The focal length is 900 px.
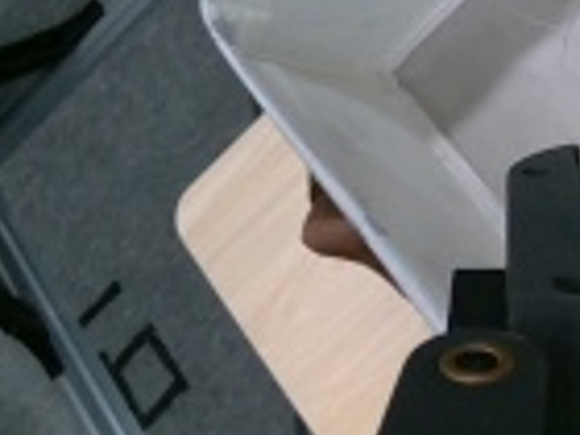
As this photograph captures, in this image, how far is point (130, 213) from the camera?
4.875ft

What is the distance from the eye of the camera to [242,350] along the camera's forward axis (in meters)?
1.375

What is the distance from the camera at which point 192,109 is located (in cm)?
142.8

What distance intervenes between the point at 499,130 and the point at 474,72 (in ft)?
0.129

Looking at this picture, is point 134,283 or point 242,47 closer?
point 242,47

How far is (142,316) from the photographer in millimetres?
1468

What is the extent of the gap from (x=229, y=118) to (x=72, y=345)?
1.459 feet

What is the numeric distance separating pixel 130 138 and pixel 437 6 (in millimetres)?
1004

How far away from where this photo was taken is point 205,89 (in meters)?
1.419

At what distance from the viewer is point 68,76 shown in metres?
1.553

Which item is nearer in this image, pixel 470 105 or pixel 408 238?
pixel 408 238

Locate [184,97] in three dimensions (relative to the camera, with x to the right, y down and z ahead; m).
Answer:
(-0.151, -0.184, 1.437)

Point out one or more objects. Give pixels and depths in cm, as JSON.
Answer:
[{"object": "bin", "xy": [321, 35], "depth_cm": 47.6}]

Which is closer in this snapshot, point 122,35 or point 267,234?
point 267,234

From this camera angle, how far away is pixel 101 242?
151.5 centimetres

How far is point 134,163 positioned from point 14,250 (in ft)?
0.872

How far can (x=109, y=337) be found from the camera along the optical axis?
1.500 meters

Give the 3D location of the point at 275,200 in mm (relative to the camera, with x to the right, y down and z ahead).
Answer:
(-7, -11, 615)
